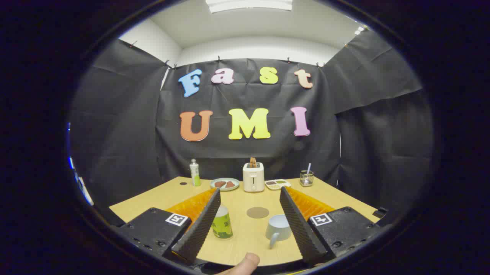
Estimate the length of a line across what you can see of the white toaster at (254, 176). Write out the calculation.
Actual size ≈ 11.6 cm
Endpoints: (243, 177), (264, 176)
Size in the image = sqrt((264 - 243)^2 + (177 - 176)^2) = 21 px
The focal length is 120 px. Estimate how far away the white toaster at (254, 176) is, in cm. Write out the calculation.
Depth = focal length * actual size / size in the image = 120 * 11.6 / 21 = 66.3 cm
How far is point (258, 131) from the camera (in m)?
1.003
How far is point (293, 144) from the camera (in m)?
0.986
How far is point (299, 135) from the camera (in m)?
0.998
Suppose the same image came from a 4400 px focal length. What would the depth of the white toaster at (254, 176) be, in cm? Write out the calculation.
Depth = focal length * actual size / size in the image = 4400 * 11.6 / 21 = 2430.5 cm
